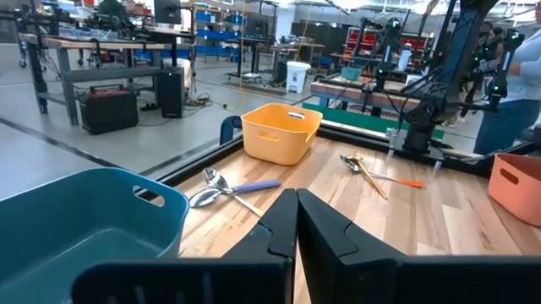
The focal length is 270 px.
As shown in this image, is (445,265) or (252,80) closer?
(445,265)

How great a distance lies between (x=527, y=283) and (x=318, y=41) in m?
5.503

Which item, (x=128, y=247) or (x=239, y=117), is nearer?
(x=128, y=247)

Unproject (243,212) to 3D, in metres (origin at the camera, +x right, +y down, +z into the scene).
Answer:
(-0.041, 0.085, 0.399)

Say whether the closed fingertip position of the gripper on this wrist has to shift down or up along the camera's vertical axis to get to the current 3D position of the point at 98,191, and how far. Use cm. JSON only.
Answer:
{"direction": "down", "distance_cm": 2.3}

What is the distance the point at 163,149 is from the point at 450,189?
2.456 meters

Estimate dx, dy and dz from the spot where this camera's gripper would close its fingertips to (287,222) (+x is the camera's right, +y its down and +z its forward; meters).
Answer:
(-0.006, 0.000, -0.035)

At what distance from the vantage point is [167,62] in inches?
175.96

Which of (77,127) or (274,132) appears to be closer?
(274,132)

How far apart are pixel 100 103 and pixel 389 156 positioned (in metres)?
2.848

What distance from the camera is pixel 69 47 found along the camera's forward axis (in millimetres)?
2678

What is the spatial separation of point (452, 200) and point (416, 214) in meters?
0.116

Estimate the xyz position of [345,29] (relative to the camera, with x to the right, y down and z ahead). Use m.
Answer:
(1.283, -2.189, 4.792)

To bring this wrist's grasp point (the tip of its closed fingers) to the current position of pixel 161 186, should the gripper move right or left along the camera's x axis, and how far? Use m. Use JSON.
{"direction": "left", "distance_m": 0.129}

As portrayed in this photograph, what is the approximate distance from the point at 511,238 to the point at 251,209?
1.300 ft

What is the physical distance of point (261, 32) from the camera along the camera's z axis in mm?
5130

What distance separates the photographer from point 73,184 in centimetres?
29.1

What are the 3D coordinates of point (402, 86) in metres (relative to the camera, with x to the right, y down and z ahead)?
(0.873, -0.454, 1.823)

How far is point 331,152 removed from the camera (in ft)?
2.159

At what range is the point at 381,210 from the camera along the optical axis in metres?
0.444

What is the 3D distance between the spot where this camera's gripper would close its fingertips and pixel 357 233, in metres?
0.043

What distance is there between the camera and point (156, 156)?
242.1 cm

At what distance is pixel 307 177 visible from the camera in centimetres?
52.6

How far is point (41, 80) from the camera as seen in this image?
2981 millimetres

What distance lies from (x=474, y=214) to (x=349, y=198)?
0.704 feet

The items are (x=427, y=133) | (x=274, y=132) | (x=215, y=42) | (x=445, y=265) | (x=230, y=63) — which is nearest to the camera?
(x=445, y=265)

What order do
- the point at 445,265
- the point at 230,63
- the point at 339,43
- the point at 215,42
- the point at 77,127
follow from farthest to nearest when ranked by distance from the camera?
the point at 230,63 → the point at 215,42 → the point at 339,43 → the point at 77,127 → the point at 445,265
